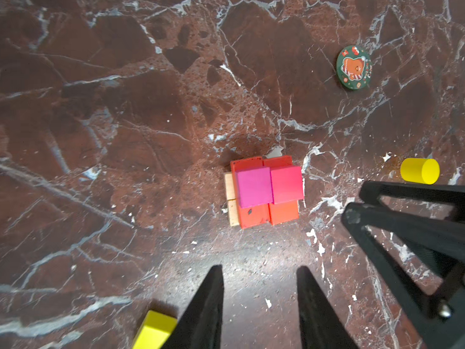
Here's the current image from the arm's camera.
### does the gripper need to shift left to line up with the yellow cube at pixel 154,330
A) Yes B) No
A

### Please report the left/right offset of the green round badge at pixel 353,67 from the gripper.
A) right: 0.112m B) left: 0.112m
A

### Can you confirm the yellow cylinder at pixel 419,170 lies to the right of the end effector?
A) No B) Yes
B

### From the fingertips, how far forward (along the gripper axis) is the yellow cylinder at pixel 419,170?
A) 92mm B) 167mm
B

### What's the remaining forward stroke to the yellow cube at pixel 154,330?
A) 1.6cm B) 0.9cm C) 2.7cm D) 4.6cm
D

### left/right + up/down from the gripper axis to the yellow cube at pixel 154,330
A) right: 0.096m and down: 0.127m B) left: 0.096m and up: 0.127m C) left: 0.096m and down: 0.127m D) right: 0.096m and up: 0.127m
C

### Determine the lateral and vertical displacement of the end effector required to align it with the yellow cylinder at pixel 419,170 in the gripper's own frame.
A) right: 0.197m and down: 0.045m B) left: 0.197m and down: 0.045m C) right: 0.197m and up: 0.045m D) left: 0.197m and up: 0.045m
A

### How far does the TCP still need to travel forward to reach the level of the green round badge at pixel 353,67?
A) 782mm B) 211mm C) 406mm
B

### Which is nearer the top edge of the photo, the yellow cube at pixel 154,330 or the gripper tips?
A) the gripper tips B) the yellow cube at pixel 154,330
A

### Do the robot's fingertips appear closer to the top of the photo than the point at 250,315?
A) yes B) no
A

